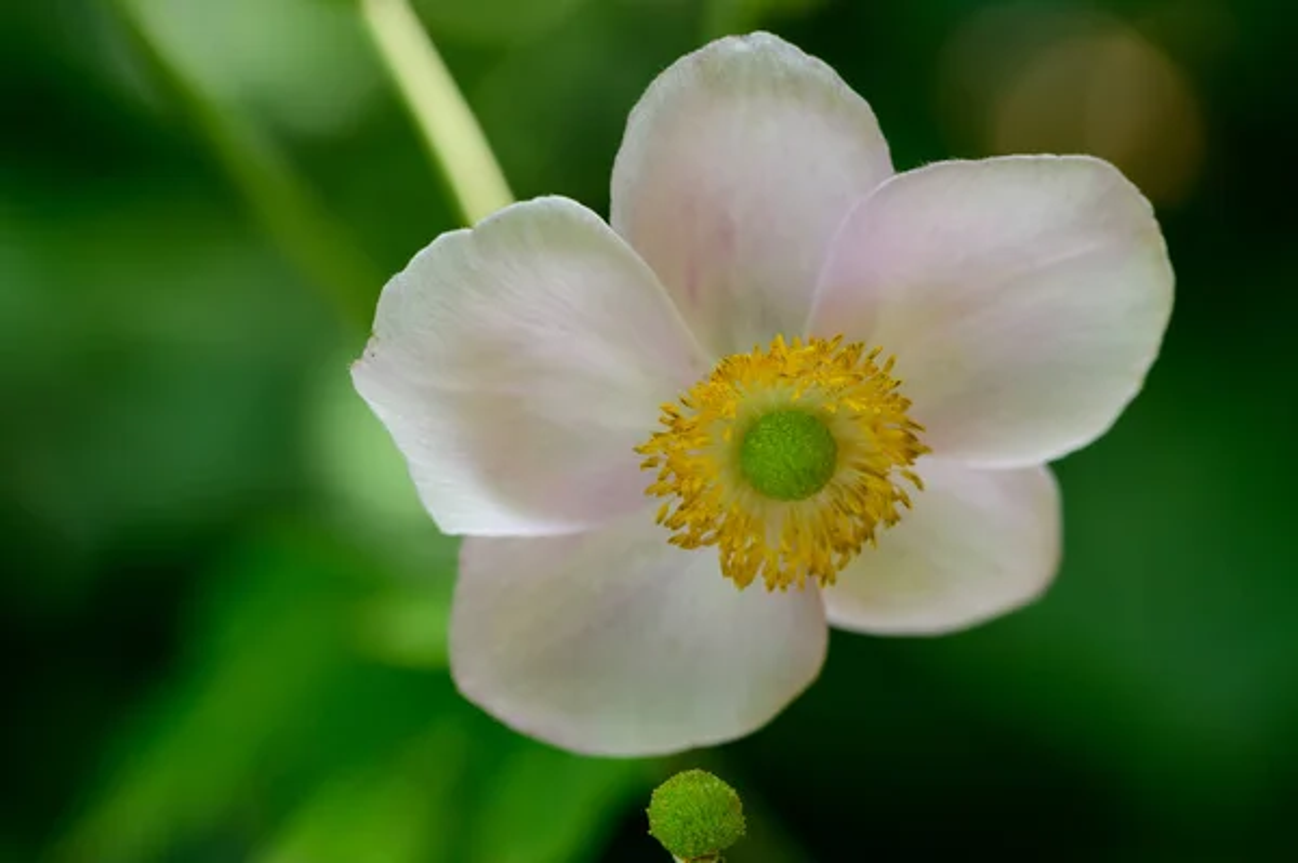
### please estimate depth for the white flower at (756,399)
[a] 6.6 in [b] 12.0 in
a

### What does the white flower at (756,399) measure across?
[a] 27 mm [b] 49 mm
b

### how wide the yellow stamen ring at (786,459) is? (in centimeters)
1.8 cm

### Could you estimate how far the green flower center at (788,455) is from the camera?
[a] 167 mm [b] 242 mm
a

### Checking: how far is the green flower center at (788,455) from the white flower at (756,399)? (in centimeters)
0.4 cm

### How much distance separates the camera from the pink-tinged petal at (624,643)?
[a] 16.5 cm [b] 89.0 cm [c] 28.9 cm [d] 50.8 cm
a

